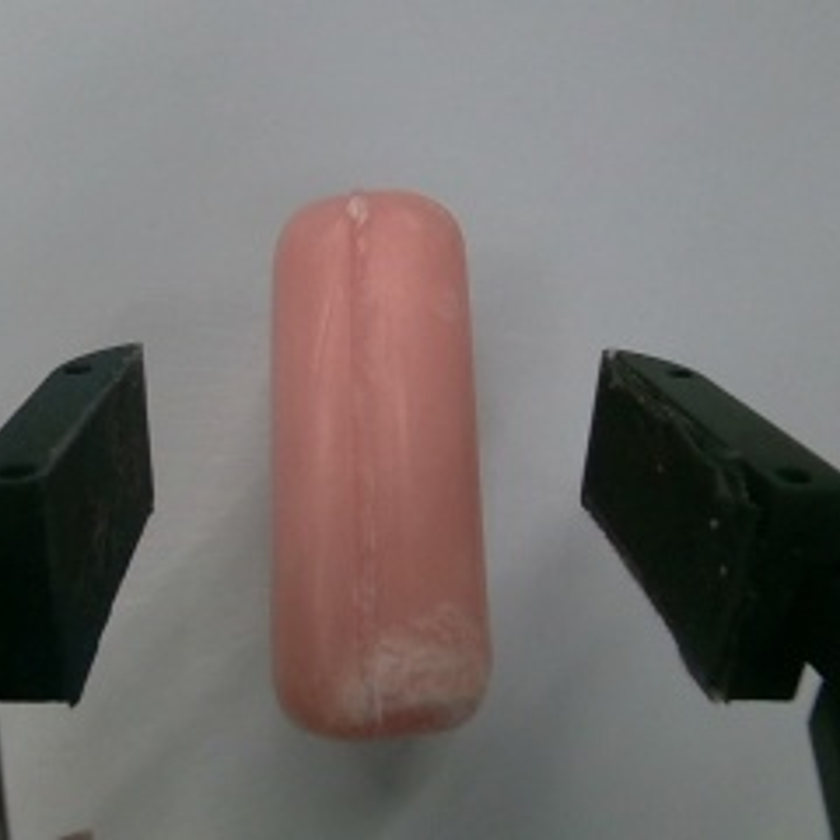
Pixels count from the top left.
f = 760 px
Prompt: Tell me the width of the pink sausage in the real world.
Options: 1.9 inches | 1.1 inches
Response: 1.1 inches

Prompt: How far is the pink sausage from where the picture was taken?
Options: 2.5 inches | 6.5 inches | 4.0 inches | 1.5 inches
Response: 4.0 inches

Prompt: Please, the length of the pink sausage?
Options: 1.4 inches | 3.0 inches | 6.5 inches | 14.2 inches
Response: 3.0 inches

